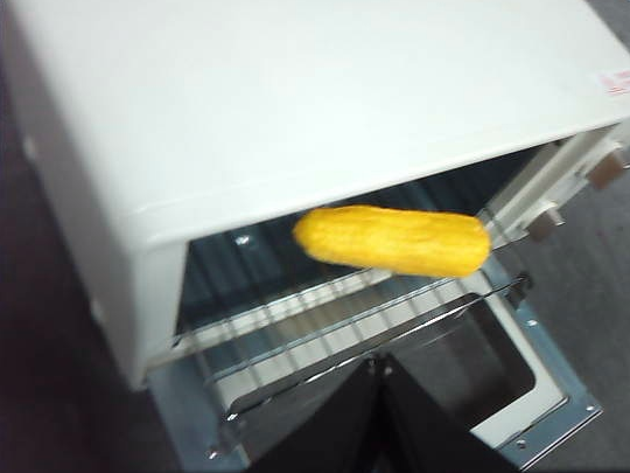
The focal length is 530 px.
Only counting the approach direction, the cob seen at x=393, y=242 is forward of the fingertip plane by 17.9 cm.
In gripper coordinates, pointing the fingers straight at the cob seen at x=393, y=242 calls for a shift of 0.7 cm to the right and 2.2 cm down.
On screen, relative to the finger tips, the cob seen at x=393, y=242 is higher.
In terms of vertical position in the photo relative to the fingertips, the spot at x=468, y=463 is further down.
